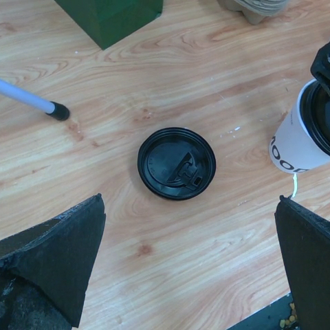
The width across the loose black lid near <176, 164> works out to 9.2cm.
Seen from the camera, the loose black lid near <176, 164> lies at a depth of 36.2cm.
